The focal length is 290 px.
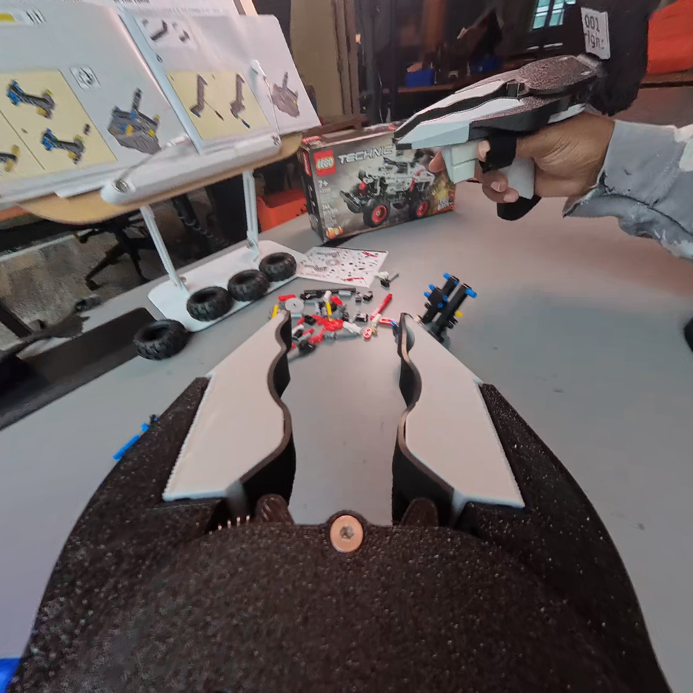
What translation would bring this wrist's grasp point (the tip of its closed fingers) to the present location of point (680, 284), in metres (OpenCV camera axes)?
(0.387, -0.057, 0.184)

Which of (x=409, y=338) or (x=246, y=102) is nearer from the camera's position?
(x=409, y=338)

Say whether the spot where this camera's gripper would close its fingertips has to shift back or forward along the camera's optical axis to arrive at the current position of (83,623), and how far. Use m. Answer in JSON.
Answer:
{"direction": "back", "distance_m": 0.108}

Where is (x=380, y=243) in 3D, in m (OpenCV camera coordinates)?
(0.058, -0.174, 0.493)

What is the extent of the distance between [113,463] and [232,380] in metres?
0.246

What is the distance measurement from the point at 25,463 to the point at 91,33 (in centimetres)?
38.9

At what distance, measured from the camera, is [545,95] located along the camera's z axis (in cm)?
23.4

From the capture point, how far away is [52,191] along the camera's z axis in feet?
0.818

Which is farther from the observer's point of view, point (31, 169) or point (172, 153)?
point (172, 153)

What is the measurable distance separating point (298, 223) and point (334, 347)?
38.6 centimetres

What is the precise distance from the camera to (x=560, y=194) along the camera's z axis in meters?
0.290

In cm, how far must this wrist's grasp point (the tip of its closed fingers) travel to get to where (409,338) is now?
4.5

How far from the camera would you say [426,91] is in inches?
95.75

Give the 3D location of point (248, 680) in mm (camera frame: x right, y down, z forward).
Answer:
(-13, 43, 37)

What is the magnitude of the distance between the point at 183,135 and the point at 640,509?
0.502m

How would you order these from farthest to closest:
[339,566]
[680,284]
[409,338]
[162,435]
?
[680,284]
[409,338]
[162,435]
[339,566]

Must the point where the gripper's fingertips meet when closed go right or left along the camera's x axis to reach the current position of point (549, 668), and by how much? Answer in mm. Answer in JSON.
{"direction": "right", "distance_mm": 27}

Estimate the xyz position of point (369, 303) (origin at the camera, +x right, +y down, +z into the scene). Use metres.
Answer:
(0.029, -0.056, 0.377)

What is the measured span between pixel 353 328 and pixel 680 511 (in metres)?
0.282

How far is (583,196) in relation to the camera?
28.4 cm

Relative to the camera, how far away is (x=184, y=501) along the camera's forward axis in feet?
0.198

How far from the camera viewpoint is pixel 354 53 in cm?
382.5

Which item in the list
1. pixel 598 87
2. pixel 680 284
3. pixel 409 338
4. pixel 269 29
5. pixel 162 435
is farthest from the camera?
pixel 269 29

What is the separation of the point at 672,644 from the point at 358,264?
1.434 ft

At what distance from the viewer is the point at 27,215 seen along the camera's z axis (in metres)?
1.204

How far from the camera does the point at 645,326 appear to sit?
0.975 ft

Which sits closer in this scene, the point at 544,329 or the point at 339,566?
the point at 339,566
